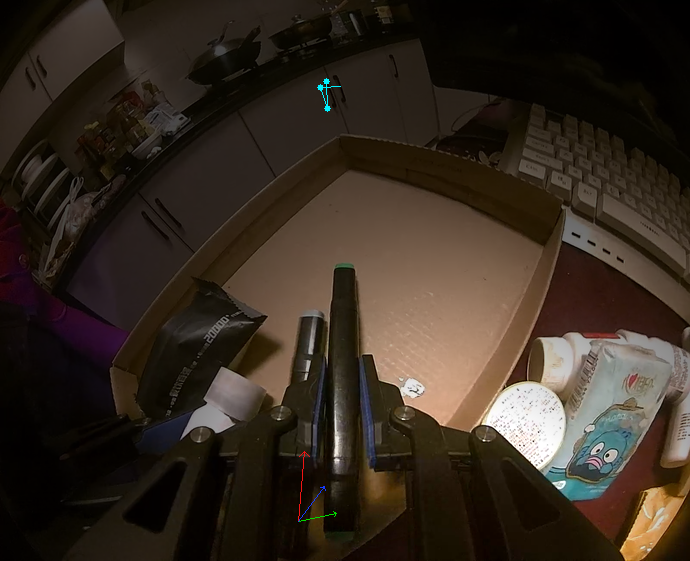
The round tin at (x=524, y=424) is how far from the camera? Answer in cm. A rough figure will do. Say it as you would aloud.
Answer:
Eight centimetres.
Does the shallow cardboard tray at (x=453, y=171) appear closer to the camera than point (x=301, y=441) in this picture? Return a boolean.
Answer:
False
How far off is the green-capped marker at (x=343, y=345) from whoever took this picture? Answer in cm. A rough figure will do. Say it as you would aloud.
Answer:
Twelve centimetres.
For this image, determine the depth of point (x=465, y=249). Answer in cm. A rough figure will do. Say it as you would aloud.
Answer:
Sixteen centimetres.
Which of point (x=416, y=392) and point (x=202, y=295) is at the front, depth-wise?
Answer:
Point (x=416, y=392).
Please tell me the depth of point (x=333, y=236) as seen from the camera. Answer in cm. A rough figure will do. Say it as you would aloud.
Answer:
Twenty centimetres.
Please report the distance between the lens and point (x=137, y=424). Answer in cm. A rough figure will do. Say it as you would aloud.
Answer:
Ten centimetres.
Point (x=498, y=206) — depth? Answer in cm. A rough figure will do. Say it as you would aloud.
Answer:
Sixteen centimetres.
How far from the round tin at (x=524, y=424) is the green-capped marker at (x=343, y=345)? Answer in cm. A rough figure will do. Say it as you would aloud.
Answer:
Nine centimetres.
